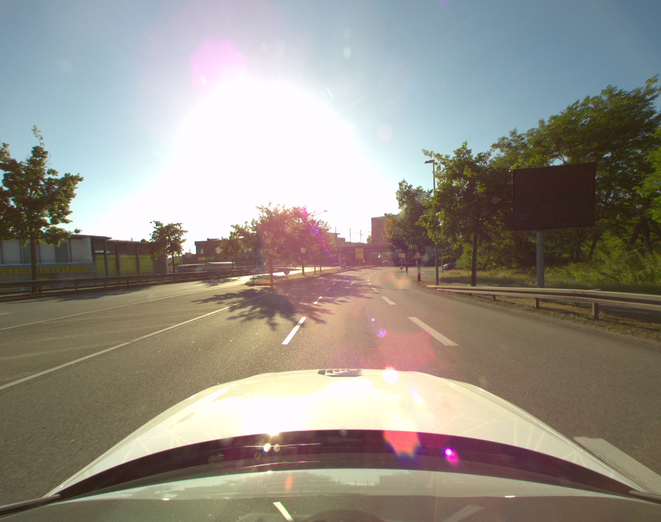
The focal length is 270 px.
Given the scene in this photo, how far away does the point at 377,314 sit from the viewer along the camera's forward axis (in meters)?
8.67

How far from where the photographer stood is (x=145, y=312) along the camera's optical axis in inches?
373

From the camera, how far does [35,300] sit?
1326 cm

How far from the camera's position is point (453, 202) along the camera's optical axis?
1261 cm

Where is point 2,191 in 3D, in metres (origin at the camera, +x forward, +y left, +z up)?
(14.54, 17.21, 3.56)

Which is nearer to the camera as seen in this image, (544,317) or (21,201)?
(544,317)

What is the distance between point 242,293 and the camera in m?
15.9

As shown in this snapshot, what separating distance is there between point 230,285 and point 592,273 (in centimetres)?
2454

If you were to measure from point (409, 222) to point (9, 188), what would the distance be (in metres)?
25.3

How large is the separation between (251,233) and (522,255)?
2670 cm

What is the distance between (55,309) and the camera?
10.4 metres

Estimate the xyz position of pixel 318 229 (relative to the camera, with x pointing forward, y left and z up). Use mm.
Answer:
(36141, 1580, 4102)

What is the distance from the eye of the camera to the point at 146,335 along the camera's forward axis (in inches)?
243

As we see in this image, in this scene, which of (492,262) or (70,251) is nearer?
(492,262)

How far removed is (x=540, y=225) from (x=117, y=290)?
2426 centimetres

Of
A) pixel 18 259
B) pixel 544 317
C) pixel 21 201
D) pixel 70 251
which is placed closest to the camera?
pixel 544 317

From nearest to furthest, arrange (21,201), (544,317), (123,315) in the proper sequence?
(544,317) < (123,315) < (21,201)

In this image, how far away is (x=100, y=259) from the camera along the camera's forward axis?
3517 cm

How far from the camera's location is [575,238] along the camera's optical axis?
23.6 metres

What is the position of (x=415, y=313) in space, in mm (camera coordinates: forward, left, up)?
(8677, -2785, -1703)

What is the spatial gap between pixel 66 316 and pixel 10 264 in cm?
2873

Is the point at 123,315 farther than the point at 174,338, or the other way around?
the point at 123,315

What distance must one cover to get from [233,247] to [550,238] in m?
36.3
